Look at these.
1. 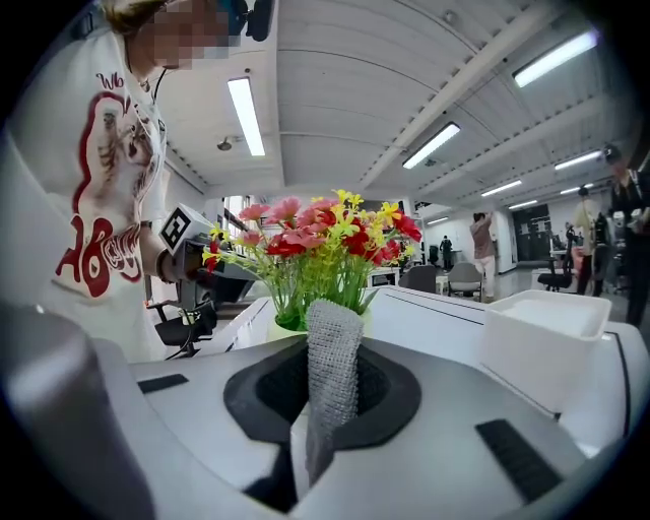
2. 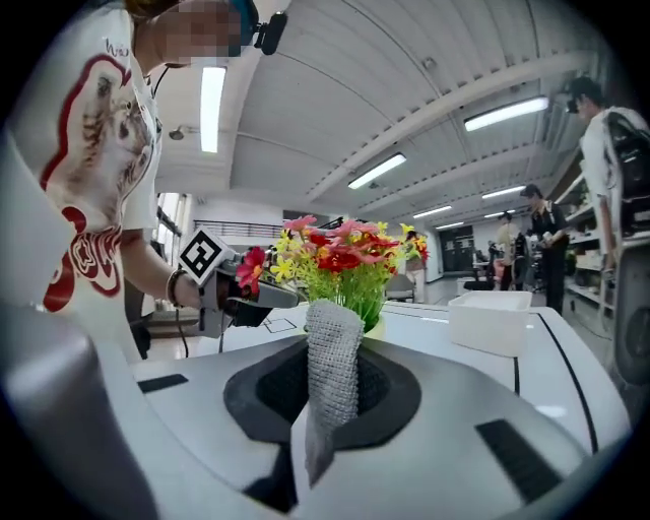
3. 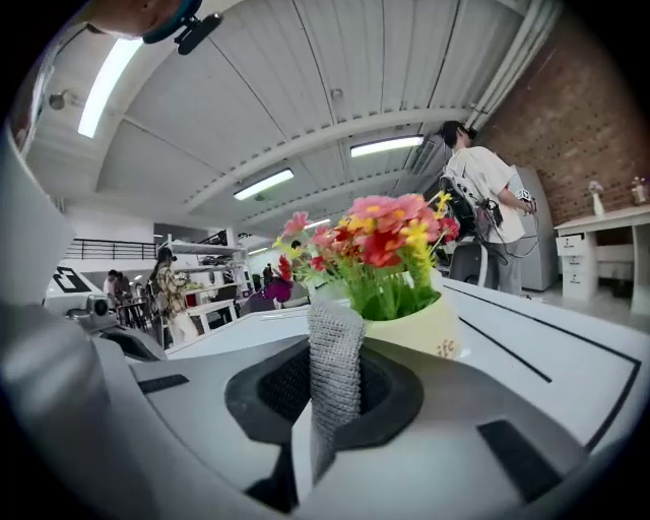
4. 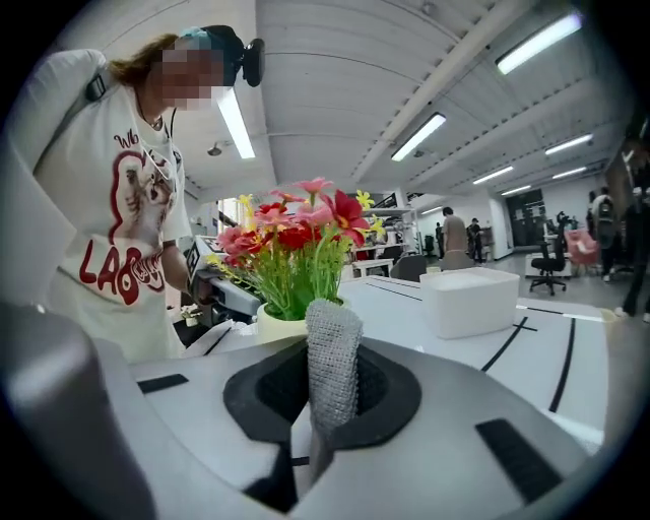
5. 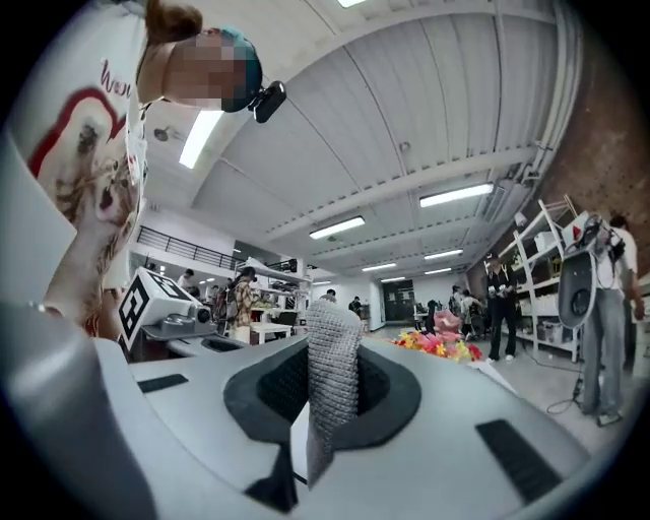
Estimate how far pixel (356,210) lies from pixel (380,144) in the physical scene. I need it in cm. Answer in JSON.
{"estimate_cm": 148}

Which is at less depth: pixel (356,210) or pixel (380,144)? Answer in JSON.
{"estimate": "pixel (380,144)"}

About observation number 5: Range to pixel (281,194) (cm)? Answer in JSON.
{"estimate_cm": 259}

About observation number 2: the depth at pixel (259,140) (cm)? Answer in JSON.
{"estimate_cm": 193}

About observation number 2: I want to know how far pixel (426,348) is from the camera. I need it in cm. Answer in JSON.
{"estimate_cm": 21}

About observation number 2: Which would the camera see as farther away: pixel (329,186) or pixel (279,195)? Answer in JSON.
{"estimate": "pixel (279,195)"}

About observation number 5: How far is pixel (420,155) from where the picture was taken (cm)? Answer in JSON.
{"estimate_cm": 174}

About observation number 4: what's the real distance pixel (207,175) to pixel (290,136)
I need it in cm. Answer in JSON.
{"estimate_cm": 199}

